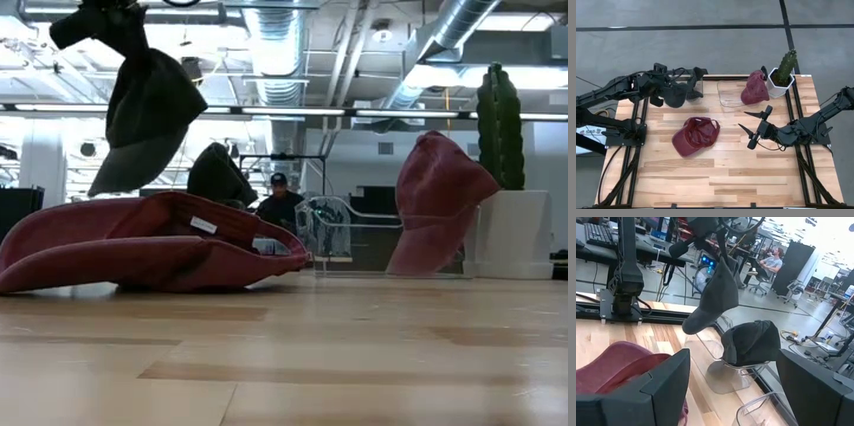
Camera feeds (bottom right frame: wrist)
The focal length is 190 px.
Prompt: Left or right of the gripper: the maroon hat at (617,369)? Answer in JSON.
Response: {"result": "left"}

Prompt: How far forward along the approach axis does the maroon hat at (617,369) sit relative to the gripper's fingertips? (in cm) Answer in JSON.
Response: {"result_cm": 25.7}

